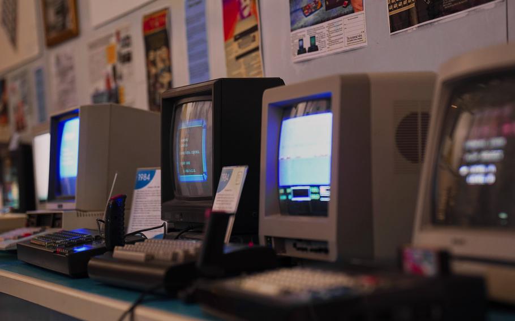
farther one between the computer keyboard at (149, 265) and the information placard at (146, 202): the information placard
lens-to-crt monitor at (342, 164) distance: 1.56 m
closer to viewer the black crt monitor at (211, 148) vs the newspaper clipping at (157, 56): the black crt monitor
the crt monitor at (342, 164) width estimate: 0.32 m
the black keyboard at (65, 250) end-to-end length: 0.28 m
